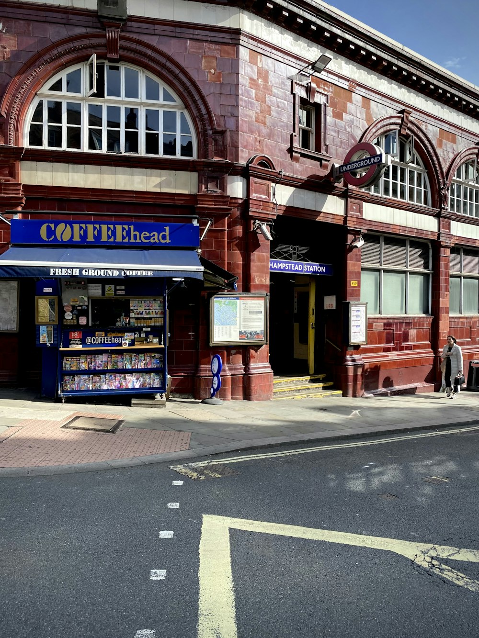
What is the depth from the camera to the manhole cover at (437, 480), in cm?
648.4
